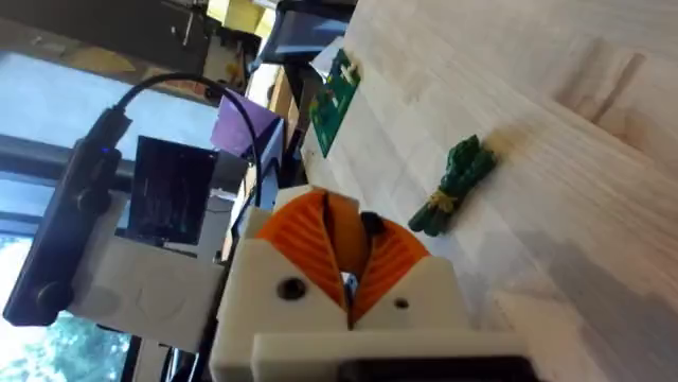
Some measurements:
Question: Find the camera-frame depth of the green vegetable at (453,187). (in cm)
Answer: 33.9 cm

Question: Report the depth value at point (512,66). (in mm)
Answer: 327 mm

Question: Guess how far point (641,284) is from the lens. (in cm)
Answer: 20.5 cm

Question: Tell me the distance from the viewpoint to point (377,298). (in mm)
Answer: 145 mm

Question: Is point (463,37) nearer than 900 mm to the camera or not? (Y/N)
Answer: Y

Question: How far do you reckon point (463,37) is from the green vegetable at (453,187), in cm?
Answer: 16.7 cm

